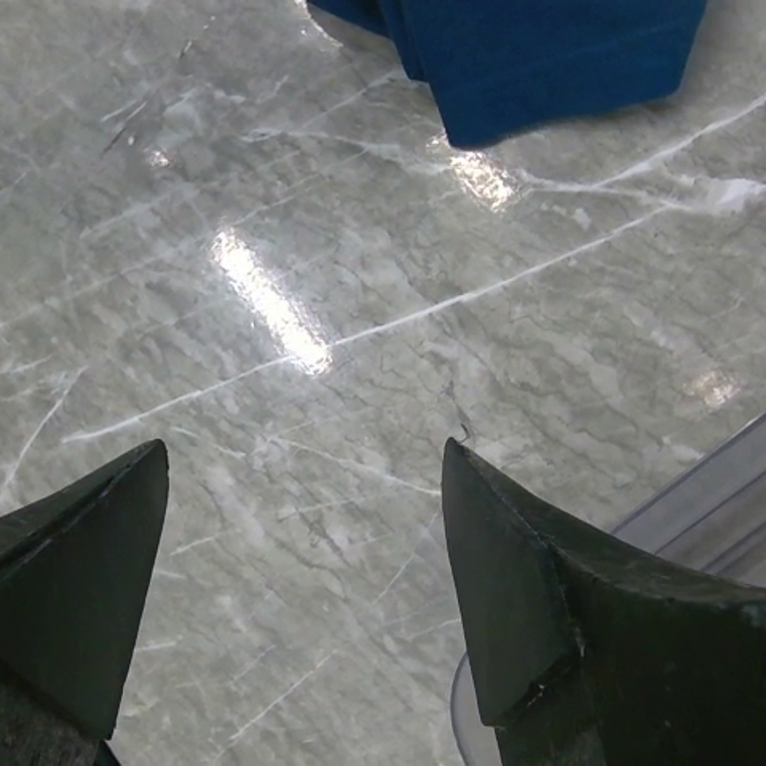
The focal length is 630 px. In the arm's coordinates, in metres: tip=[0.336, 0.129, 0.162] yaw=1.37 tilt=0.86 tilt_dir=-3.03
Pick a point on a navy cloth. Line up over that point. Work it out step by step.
Navy cloth: at (508, 64)
Where the gripper would land: (426, 399)
Error right in the picture ≈ 0.035 m
Error up in the picture ≈ 0.137 m
Picture right, in the arm's axes = (cos(yaw), sin(yaw)) = (cos(1.37), sin(1.37)) = (0.199, 0.980)
Picture up, in the arm's axes = (-sin(yaw), cos(yaw)) = (-0.980, 0.199)
Move = error right × picture right + error up × picture up = 0.035 × (0.199, 0.980) + 0.137 × (-0.980, 0.199) = (-0.127, 0.062) m
New position = tip + move = (0.336, 0.129) + (-0.127, 0.062) = (0.209, 0.191) m
Length of the move = √((-0.127)² + 0.062²) = 0.141 m
Lined up before moving (within 0.02 m)? 0.141 ≥ 0.02, so no
